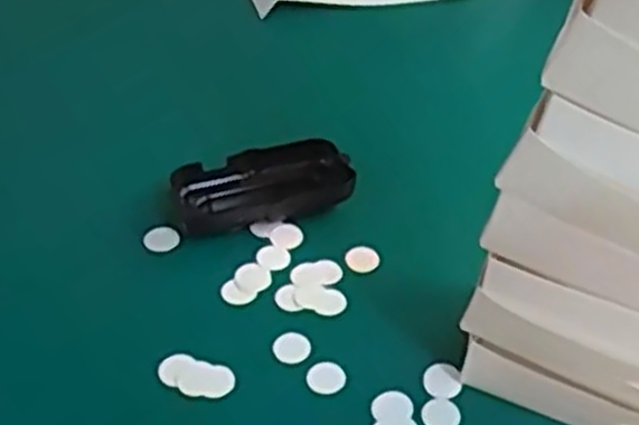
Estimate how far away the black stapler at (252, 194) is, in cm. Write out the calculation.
Endpoints: (171, 204), (353, 169)
Physical size ≈ 12.1 cm
Size in the image = √((353 - 171)² + (204 - 169)²) = 185 px
Focal length ≈ 890 px
Distance from the camera = focal length · physical size / size in the image = 890 · 12.1 / 185 = 58.2 cm
